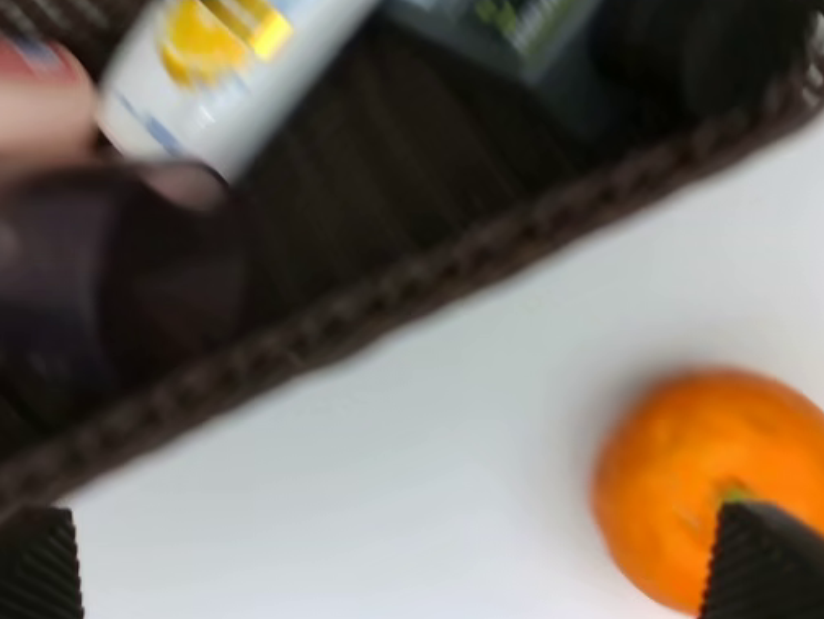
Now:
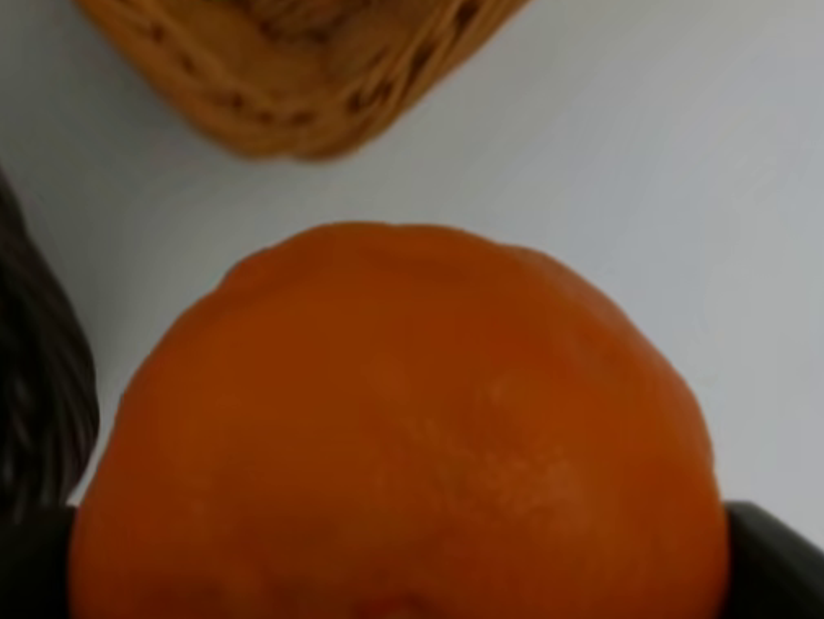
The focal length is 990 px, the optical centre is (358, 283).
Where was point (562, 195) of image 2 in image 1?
out of view
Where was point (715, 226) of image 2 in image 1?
out of view
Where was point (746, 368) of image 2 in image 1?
out of view
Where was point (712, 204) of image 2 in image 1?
out of view
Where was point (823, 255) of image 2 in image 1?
out of view
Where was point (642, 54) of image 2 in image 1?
out of view
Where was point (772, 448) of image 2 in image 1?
out of view
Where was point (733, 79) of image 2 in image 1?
out of view
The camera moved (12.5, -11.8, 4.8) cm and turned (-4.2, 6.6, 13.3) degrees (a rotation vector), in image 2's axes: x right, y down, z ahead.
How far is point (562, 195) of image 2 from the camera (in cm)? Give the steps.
Match in image 1: out of view, so can't triangulate
Depth by eye ≈ 28.5 cm
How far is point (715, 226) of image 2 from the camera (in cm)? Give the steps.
Match in image 1: out of view, so can't triangulate
Depth by eye ≈ 28.4 cm
